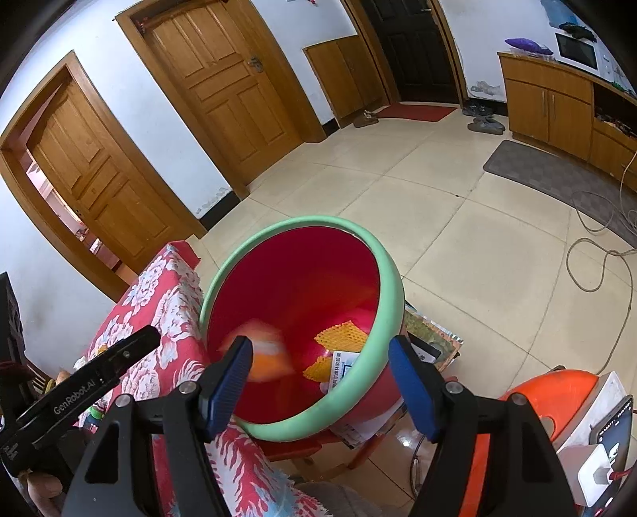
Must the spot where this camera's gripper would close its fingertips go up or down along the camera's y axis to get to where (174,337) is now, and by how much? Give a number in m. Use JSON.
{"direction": "down", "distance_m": 0.032}

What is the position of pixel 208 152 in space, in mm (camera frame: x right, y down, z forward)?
(-807, -902, 1482)

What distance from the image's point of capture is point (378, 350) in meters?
0.154

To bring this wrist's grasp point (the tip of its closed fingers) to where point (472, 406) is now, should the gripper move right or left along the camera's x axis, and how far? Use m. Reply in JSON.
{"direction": "right", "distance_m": 0.051}

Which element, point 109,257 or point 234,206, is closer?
point 234,206

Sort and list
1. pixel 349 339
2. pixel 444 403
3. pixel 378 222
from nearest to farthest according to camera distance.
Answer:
pixel 444 403
pixel 349 339
pixel 378 222

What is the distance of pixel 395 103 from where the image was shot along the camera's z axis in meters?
2.052

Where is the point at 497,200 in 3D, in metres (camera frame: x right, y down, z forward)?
(0.767, -0.327, 0.813)

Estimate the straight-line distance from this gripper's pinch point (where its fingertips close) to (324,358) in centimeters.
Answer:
29.0

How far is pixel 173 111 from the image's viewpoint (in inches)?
45.88

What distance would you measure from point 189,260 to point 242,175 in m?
1.721

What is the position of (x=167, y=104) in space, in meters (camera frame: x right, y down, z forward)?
(-1.033, -1.174, 1.111)

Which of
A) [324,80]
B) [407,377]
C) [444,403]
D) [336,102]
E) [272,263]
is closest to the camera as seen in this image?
[444,403]

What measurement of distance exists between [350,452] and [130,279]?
244.5 cm

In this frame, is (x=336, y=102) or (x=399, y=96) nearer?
(x=336, y=102)

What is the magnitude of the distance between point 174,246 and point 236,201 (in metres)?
1.501

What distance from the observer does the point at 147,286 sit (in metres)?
0.365

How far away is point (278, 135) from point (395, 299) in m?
2.258

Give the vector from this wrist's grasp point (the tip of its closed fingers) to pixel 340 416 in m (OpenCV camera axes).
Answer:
(0.013, 0.059, 0.018)

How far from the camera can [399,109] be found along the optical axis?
6.177 ft

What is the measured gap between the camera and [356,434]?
13.09 inches

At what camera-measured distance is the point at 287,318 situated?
395 mm

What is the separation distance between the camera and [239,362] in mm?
96

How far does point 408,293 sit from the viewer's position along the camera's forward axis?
0.768 meters

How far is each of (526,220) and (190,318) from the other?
3.616ft

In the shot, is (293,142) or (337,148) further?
(293,142)

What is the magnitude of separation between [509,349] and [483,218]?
1.759ft
